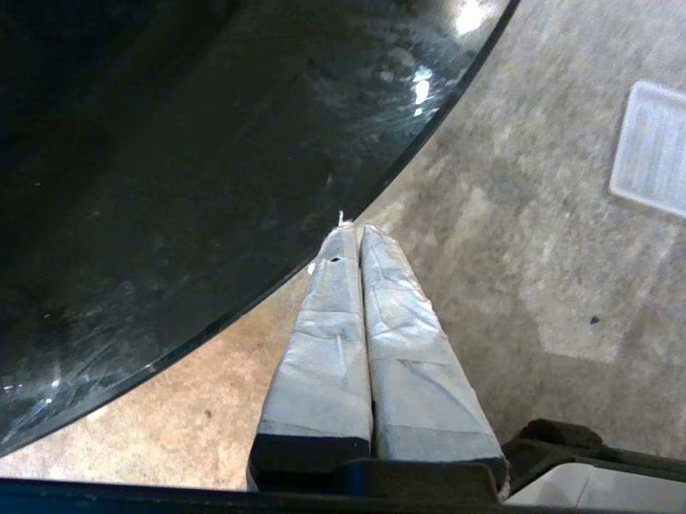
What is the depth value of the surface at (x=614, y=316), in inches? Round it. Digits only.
27
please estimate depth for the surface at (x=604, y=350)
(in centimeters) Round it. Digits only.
68
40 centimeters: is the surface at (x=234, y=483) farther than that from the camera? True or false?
True.
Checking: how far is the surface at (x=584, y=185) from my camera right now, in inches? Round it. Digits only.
28
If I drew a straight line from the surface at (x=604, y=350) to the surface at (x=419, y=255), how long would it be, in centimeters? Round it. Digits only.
30
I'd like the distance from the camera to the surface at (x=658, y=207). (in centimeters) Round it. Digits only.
72
